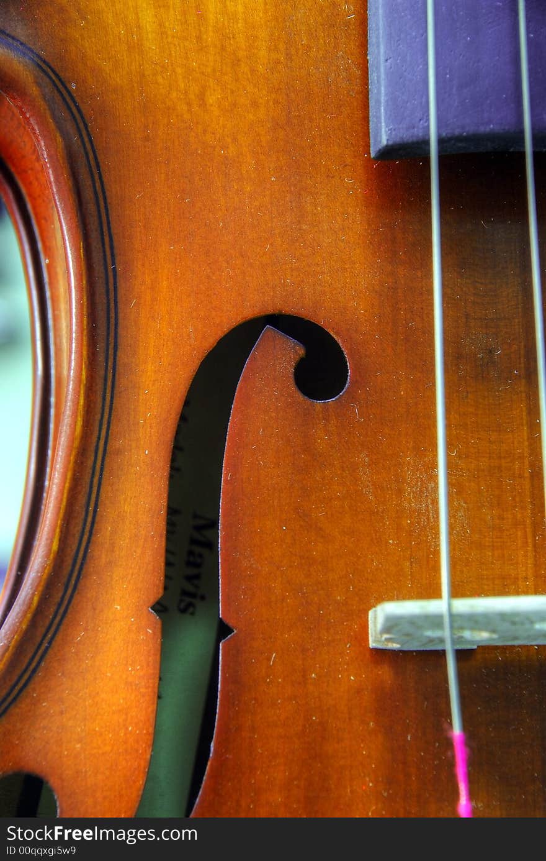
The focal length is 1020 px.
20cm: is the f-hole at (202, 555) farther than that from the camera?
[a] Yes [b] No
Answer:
[b] No
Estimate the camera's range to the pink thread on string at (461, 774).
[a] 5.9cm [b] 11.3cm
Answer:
[b] 11.3cm
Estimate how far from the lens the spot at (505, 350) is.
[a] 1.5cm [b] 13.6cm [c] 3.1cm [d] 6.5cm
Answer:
[b] 13.6cm
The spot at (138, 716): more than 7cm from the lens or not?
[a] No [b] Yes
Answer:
[b] Yes
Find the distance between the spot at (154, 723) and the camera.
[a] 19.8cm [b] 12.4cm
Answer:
[b] 12.4cm
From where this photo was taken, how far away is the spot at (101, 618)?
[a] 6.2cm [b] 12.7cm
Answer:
[b] 12.7cm
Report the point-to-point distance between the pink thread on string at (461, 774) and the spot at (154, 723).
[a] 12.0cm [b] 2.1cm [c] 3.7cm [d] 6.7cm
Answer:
[c] 3.7cm
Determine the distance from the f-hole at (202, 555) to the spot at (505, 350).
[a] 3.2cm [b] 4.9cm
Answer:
[b] 4.9cm
